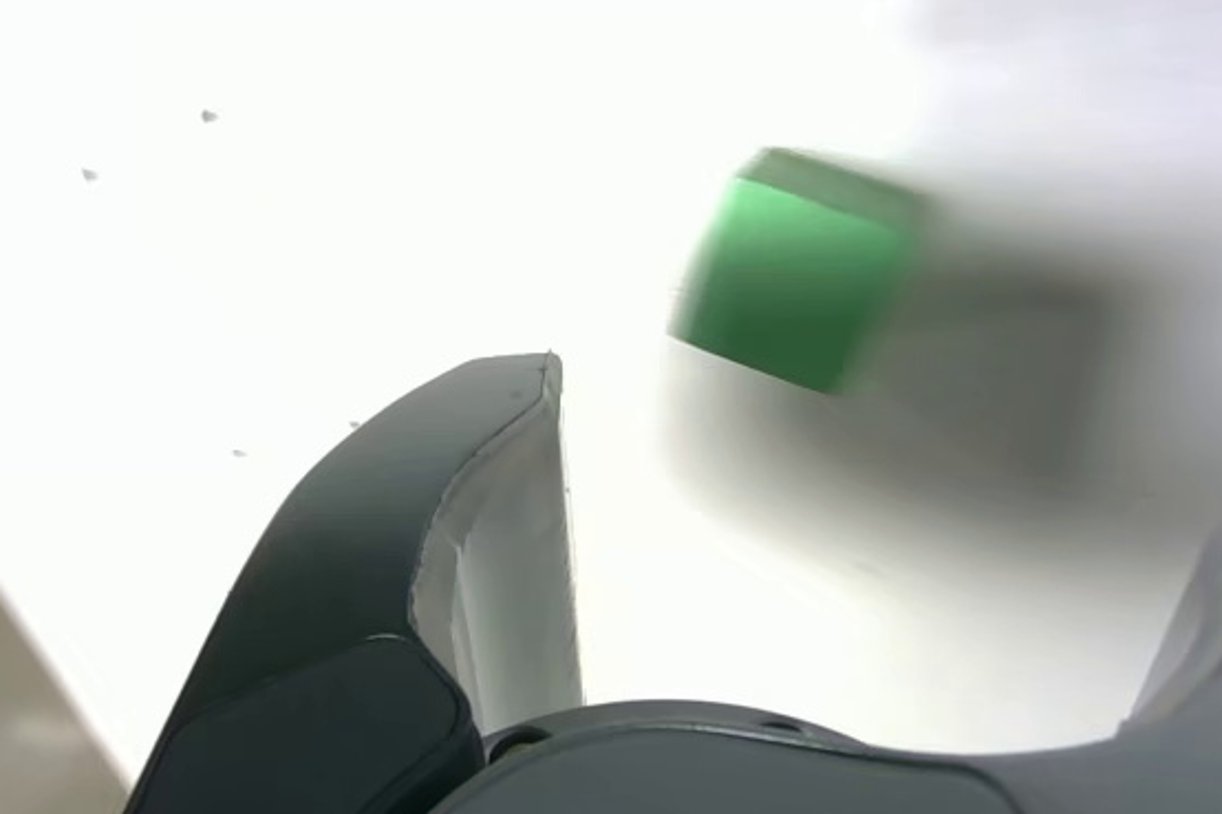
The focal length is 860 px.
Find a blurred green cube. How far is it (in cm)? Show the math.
Position in the image: (795, 272)
Opposite edges: (707, 233), (889, 301)
Size in the image = √((889 - 707)² + (301 - 233)²) = 194 px
Real size ≈ 4.0 cm
Distance = focal length · real size / size in the image = 860 · 4.0 / 194 = 17.7 cm
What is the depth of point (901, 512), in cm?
24.2
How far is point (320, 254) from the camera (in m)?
0.271
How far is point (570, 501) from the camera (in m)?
0.281
